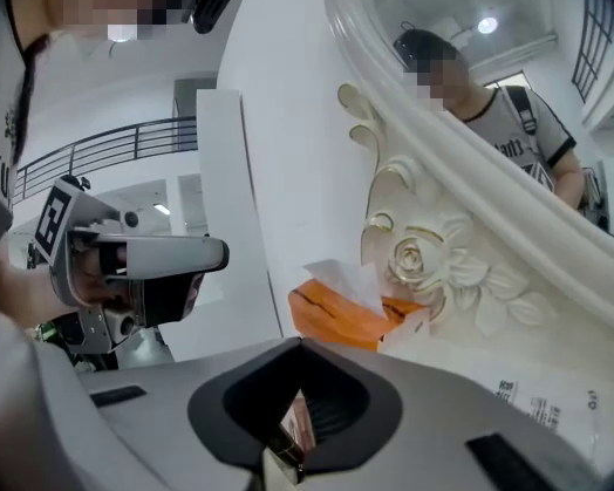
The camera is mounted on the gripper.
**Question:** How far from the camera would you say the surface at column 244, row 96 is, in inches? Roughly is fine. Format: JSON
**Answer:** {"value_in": 28}

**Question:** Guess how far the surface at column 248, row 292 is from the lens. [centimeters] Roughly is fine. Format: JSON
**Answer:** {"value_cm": 85}

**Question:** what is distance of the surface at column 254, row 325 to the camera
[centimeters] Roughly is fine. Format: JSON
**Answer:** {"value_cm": 87}

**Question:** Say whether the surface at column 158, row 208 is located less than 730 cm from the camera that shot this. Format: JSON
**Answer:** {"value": true}

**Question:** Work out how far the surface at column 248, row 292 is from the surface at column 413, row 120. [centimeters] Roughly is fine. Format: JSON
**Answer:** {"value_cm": 89}

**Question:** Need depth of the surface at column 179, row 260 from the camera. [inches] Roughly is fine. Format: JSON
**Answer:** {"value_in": 4}

